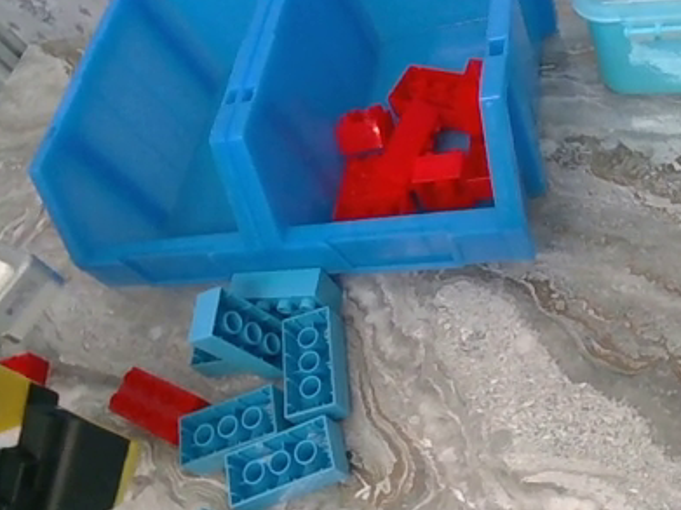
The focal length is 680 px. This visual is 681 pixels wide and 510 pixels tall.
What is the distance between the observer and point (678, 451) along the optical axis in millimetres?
296

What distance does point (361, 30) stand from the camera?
1.681ft

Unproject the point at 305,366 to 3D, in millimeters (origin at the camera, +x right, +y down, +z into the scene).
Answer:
(-20, 65, 392)

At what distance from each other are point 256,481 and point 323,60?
270 millimetres

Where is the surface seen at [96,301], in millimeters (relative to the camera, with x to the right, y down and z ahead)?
(-184, 37, 533)

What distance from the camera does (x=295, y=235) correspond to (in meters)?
0.399

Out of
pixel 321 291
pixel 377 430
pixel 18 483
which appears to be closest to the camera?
pixel 18 483

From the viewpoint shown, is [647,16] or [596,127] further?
[596,127]

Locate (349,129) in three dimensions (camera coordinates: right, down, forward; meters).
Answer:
(0.007, -0.082, 0.456)

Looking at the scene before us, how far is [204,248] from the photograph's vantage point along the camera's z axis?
427mm

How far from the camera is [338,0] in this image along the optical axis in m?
0.485

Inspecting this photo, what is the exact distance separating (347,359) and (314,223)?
0.088 meters

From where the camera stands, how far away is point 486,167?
402 mm

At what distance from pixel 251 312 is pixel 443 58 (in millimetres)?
235

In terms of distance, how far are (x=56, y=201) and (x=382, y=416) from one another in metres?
0.250

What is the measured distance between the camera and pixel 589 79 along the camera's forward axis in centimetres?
43.8

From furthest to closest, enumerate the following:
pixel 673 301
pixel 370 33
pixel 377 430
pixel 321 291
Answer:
pixel 370 33
pixel 321 291
pixel 377 430
pixel 673 301

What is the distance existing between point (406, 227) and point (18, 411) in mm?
258

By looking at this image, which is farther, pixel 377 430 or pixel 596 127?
pixel 596 127

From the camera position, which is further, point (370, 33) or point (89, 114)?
point (370, 33)

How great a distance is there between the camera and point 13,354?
54.4 cm

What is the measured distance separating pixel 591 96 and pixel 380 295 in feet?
0.608

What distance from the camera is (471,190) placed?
40.4 centimetres
